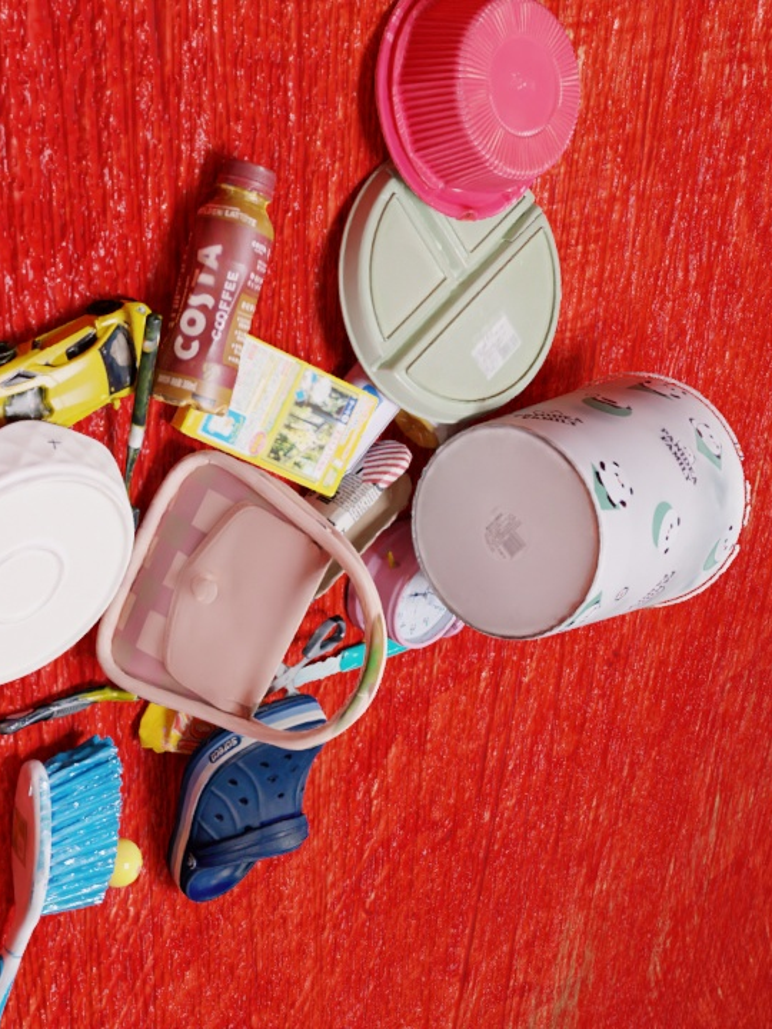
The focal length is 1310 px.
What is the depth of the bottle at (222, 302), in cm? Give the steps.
Opposite edges: (251, 163), (186, 407)
Real size across the line of sight ≈ 17.8 cm
Size in the image = √((251 − 186)² + (407 − 163)²) = 253 px
Depth = focal length × real size ÷ size in the image = 1310 × 17.8 ÷ 253 = 92.2 cm
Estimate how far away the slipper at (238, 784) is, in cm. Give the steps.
Opposite edges: (313, 697), (189, 898)
Real size across the line of sight ≈ 19.9 cm
Size in the image = √((313 − 189)² + (898 − 697)²) = 236 px
Depth = focal length × real size ÷ size in the image = 1310 × 19.9 ÷ 236 = 110.5 cm
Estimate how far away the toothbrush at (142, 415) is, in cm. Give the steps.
Opposite edges: (154, 312), (127, 487)
Real size across the line of sight ≈ 12.5 cm
Size in the image = √((154 − 127)² + (487 − 312)²) = 177 px
Depth = focal length × real size ÷ size in the image = 1310 × 12.5 ÷ 177 = 92.5 cm
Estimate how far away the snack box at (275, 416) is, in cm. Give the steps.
Opposite edges: (177, 410), (338, 487)
Real size across the line of sight ≈ 13.6 cm
Size in the image = √((338 − 177)² + (487 − 410)²) = 178 px
Depth = focal length × real size ÷ size in the image = 1310 × 13.6 ÷ 178 = 100.1 cm
